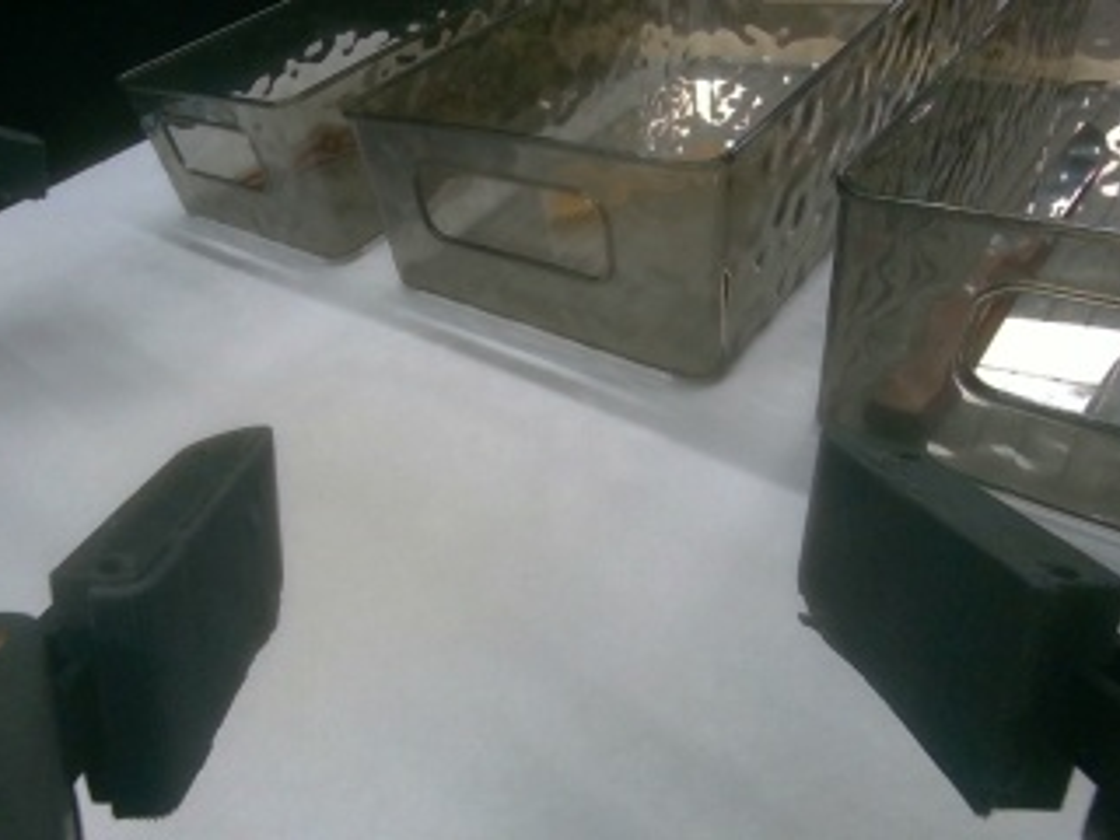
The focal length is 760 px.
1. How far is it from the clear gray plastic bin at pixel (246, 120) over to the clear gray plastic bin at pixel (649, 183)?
19.9 centimeters.
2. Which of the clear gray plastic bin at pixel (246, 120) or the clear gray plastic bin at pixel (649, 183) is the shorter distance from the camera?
The clear gray plastic bin at pixel (649, 183).
